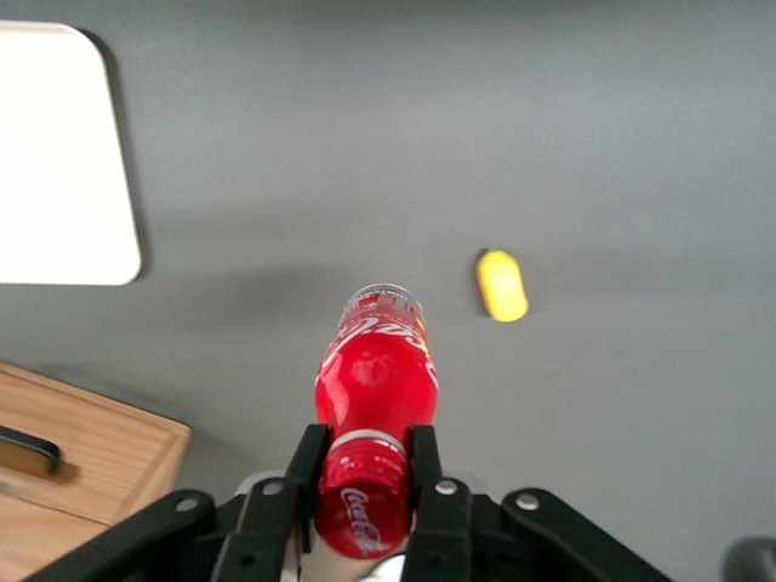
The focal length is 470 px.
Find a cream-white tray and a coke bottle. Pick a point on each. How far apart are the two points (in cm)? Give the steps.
Cream-white tray: pixel (58, 159), depth: about 48.7 cm
Coke bottle: pixel (375, 377), depth: about 16.1 cm
Gap in the image plane: about 38.5 cm
Depth gap = 48.7 - 16.1 = 32.6 cm
Distance = sqrt(gap in the image plane^2 + depth gap^2) = sqrt(38.5^2 + 32.6^2) = 50.4 cm
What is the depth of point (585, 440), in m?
0.657
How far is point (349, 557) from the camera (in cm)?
12.1
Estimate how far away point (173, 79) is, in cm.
46.2
